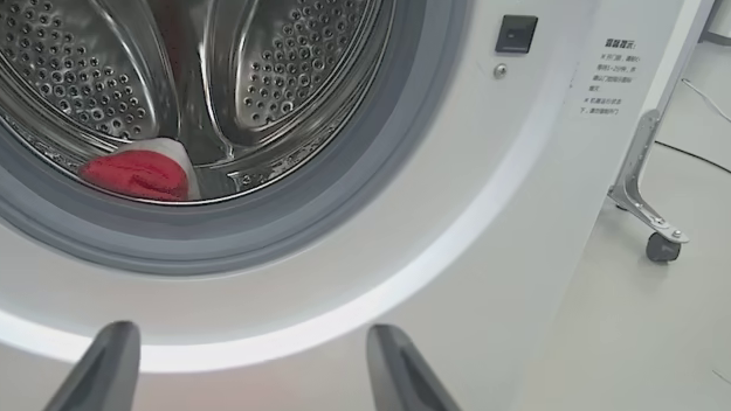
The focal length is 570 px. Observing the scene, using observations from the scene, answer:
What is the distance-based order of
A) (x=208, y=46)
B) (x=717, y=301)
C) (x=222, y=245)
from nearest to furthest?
(x=222, y=245) → (x=208, y=46) → (x=717, y=301)

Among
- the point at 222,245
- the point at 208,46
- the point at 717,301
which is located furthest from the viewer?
the point at 717,301

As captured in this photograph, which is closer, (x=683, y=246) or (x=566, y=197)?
(x=566, y=197)

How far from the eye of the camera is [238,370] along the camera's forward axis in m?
0.389

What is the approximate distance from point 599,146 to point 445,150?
94mm

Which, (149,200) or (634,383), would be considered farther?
(634,383)

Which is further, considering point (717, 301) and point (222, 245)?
point (717, 301)

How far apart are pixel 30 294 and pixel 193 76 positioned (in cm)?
36.4

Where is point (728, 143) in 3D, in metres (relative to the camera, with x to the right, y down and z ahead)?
(0.977, -0.159, 1.759)

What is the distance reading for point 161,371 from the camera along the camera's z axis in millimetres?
371

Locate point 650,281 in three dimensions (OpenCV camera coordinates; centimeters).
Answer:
(47.0, 13.4, 102.9)

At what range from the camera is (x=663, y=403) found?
29.98 inches

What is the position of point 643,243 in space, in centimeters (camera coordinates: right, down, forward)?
(50.6, 7.7, 114.6)

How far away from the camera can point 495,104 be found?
0.371 meters

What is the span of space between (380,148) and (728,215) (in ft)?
3.998

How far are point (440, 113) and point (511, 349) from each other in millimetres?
206

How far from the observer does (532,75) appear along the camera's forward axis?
0.368 meters

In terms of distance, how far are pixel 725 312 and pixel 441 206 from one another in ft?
2.610

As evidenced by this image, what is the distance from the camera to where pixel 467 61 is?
13.96 inches

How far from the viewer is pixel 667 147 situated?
1.658 metres

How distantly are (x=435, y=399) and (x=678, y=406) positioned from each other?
32.23 inches

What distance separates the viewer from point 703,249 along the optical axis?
116.5cm

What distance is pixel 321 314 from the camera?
1.331 ft
